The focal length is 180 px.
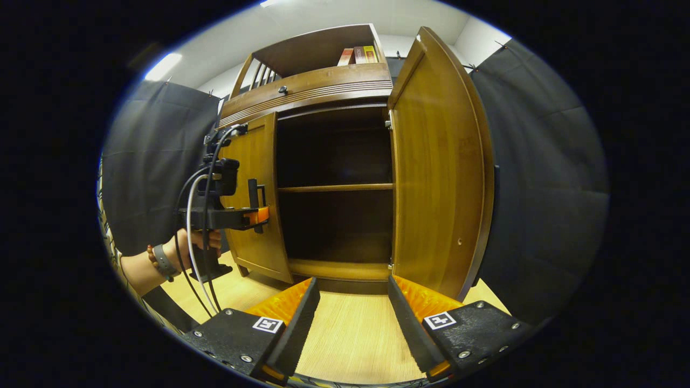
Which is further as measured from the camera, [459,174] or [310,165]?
[310,165]

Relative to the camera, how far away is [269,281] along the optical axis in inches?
21.73

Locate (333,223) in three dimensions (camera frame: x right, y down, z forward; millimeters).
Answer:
(-64, 131, 783)

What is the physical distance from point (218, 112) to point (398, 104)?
155.8 centimetres

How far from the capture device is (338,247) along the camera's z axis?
641 mm

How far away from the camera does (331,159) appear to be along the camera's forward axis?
714 millimetres

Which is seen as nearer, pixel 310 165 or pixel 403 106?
pixel 403 106

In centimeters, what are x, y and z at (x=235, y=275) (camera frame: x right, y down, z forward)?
(-48.1, 37.7, 55.5)

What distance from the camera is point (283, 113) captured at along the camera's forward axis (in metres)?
0.40

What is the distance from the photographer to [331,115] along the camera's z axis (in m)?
0.42

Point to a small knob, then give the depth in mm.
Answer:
[283,89], 365 mm

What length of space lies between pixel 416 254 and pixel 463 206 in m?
0.14

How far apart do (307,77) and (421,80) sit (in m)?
0.39

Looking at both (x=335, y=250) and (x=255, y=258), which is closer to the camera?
(x=255, y=258)

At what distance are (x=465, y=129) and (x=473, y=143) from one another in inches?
0.61

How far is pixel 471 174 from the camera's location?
0.329 feet

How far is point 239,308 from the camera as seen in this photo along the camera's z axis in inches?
13.87

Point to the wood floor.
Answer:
[345, 345]

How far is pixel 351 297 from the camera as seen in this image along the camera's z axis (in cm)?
45.8
